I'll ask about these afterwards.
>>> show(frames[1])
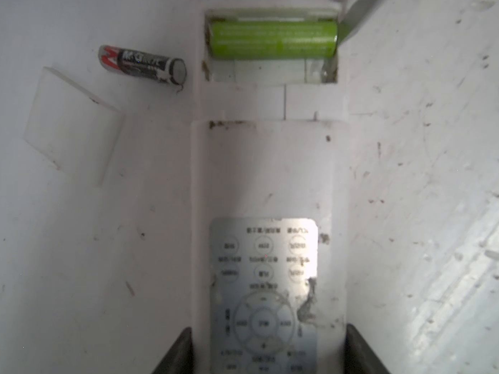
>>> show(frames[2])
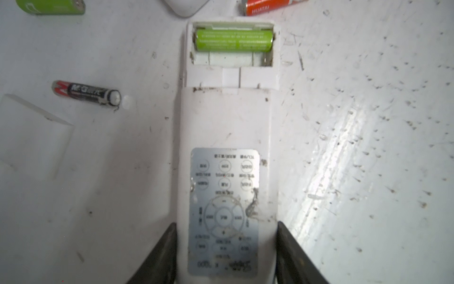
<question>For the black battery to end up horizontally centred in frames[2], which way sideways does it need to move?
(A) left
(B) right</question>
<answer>B</answer>
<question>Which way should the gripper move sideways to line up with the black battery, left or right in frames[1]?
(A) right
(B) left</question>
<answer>B</answer>
